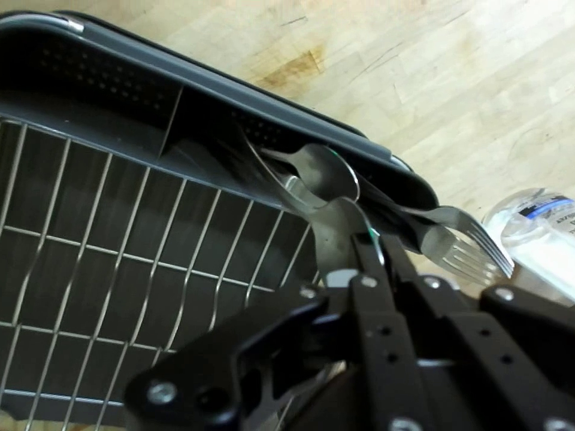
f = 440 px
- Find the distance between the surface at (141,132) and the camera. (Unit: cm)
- approximately 29 centimeters
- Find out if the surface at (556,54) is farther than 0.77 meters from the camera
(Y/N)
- N
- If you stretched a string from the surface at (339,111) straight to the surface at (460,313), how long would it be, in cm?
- approximately 35 centimeters
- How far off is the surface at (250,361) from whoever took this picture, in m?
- approximately 0.10 meters
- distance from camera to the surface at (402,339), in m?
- approximately 0.09 meters
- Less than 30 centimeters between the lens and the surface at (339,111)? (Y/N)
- N
